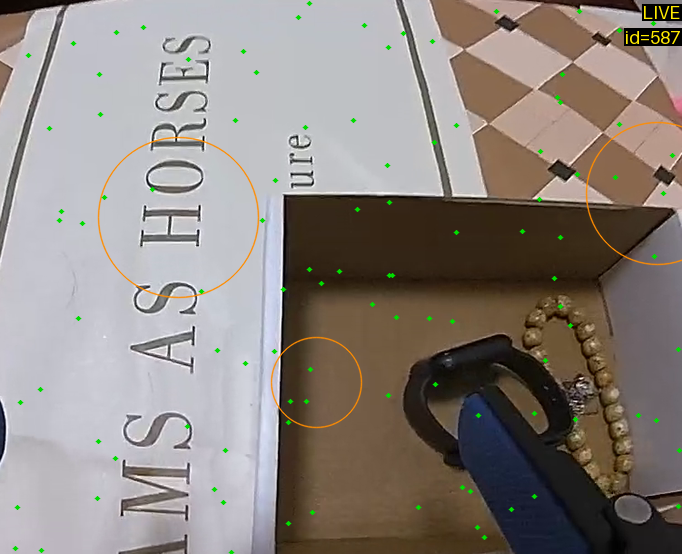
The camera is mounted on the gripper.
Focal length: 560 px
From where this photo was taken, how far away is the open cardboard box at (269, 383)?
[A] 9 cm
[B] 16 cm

B

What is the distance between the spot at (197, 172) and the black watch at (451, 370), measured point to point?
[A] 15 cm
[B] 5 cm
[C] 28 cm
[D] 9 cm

A

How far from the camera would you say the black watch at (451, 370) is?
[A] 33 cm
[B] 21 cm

B

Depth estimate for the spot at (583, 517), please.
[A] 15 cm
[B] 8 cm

B

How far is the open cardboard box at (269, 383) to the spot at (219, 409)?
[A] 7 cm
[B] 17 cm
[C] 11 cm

A

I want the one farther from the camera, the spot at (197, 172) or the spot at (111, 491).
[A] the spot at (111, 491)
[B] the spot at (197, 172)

B

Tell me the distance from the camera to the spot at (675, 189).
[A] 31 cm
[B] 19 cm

A

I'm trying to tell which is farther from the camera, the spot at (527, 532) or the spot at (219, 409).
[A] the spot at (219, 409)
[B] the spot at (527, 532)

A

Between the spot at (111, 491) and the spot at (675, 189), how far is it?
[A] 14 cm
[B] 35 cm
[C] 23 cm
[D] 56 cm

B

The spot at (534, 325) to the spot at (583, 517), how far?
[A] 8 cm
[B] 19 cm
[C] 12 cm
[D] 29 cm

B

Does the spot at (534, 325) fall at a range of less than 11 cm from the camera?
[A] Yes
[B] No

B

